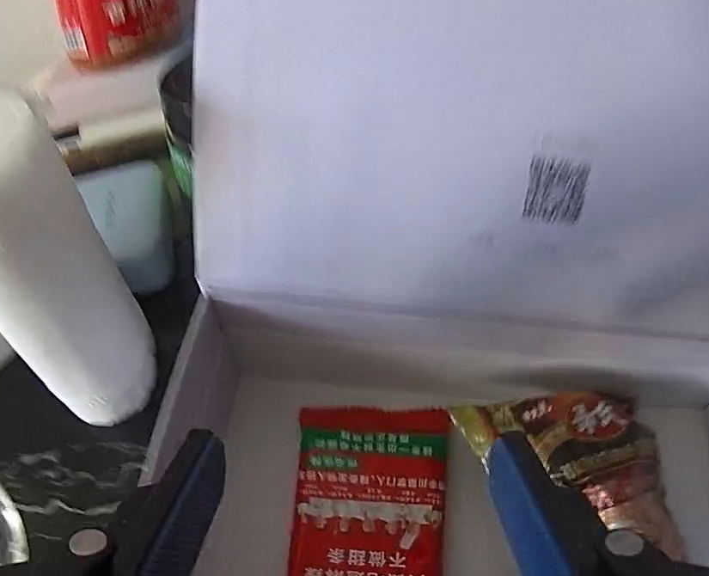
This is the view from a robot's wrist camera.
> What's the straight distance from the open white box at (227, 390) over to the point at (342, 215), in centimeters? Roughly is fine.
9 cm
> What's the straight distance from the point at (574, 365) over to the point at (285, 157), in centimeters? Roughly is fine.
11 cm
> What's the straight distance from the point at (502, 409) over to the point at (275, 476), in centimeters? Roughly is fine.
9 cm
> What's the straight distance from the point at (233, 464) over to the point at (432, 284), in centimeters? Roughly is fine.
10 cm
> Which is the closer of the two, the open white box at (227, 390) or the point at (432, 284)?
the point at (432, 284)
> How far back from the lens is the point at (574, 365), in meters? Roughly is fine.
0.16 m
